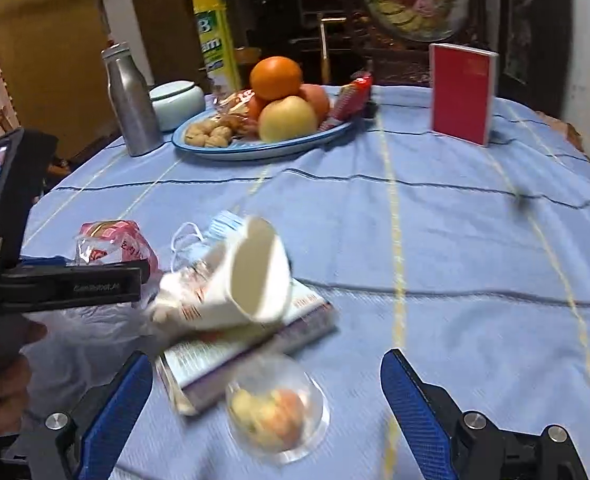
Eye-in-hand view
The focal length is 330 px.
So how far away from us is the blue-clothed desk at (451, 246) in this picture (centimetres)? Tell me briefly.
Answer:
Depth: 25.8 cm.
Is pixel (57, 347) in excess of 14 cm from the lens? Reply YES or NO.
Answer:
YES.
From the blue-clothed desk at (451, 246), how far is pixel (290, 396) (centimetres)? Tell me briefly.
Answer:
I'd say 19.2 cm.
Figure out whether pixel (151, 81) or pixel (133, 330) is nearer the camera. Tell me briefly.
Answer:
I'd say pixel (133, 330).
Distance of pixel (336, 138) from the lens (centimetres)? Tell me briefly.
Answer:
The camera is 45.5 cm from pixel (336, 138).
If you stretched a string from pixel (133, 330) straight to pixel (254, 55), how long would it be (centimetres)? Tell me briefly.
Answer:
Roughly 216.2 cm in a straight line.
